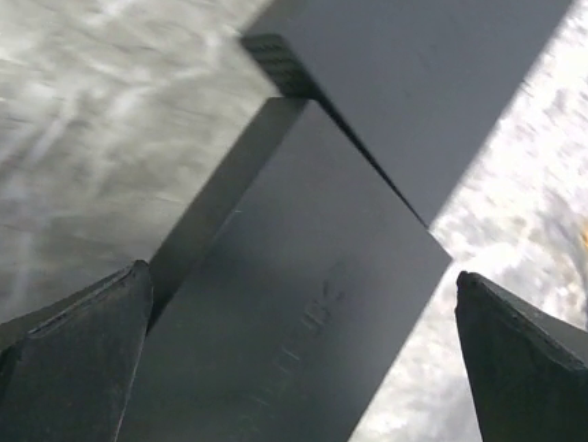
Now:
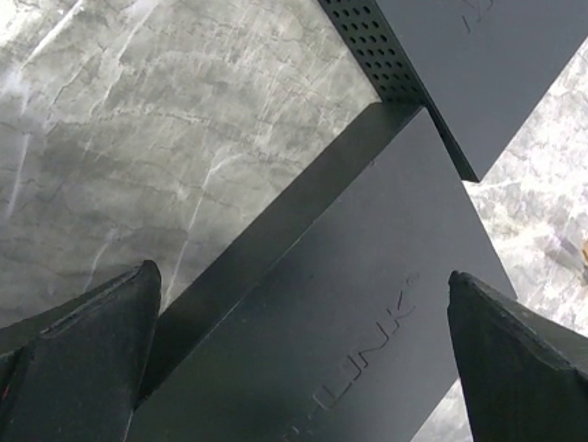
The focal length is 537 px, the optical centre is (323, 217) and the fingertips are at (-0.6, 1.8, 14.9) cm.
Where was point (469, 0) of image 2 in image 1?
[409, 75]
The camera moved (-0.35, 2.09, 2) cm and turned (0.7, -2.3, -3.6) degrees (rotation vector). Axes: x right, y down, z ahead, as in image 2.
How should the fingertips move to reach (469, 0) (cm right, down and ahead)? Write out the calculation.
Same point in image 1: (409, 75)
Lens distortion: small
With the camera's turn undone = (409, 75) rotated by (-0.7, 2.3, 3.6) degrees = (440, 87)
Disparity in y = 87 - 0 = 87 px
Pixels from centre = 87 - 217 = -130 px
Depth = (focal length · move down - pixels from centre · move ahead) / disparity = (537 · 2.09 - (-130) · 2) / 87 = (1122.33 - (-260)) / 87 = 1382.33 / 87 = 15.9 cm
Right of the camera = (x - centre x) · depth / focal length = (469 - 323) · 15.9 / 537 = 4.3 cm
Down from the camera = (y - centre y) · depth / focal length = (0 - 217) · 15.9 / 537 = -6.4 cm
From the fingertips = (right, down, depth) - fingertips = (4.3, -6.4, 15.9) - (-0.6, 1.8, 14.9) = (4.9, -8.2, 1.0) cm
If I closed now, would that point be between the fingertips? no
